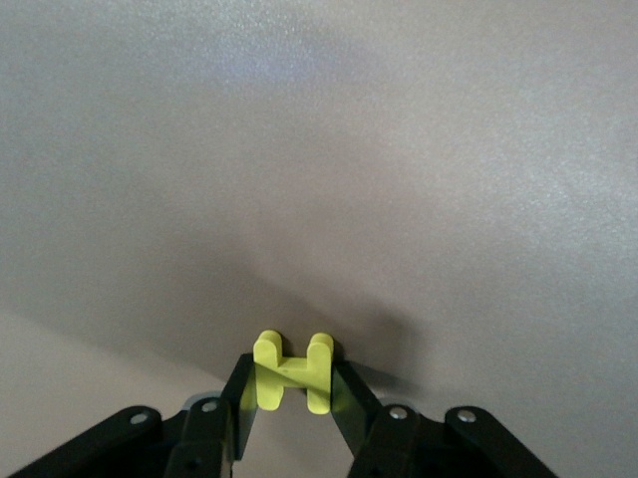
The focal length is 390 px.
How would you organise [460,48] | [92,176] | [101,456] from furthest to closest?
[92,176], [460,48], [101,456]

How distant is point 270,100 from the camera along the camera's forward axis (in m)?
0.12

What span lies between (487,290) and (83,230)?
0.15 meters

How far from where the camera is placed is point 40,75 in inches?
5.20

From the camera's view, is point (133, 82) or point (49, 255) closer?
point (133, 82)

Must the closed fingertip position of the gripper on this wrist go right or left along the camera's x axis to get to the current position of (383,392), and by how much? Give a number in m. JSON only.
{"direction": "right", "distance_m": 0.034}

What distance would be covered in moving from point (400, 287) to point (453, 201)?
35mm

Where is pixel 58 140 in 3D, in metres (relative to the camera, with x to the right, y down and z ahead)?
(-0.095, -0.037, 0.138)

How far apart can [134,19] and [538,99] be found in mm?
129

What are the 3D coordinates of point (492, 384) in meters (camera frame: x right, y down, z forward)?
(0.064, 0.053, 0.144)

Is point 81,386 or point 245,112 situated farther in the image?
point 81,386

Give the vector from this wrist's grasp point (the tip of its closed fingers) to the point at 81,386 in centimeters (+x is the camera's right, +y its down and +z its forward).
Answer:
(-9.5, 0.1, 0.4)

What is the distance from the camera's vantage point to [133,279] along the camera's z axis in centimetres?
15.0

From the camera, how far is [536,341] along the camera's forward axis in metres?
0.14

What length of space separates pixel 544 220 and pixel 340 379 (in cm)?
8.8

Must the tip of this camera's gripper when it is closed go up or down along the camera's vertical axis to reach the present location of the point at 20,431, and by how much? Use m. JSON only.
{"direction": "down", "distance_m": 0.026}

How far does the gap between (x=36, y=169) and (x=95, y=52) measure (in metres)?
0.05

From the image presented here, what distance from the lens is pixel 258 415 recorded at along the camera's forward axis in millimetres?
159

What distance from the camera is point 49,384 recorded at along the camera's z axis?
0.17 m

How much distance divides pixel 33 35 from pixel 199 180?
7.2 cm

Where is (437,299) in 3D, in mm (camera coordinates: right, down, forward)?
(41, 20, 137)

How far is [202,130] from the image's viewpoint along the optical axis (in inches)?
5.14

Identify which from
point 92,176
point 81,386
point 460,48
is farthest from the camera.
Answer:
point 81,386

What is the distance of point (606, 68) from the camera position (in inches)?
4.35

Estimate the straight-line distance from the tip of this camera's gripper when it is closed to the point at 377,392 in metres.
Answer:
0.04

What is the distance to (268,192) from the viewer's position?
134mm
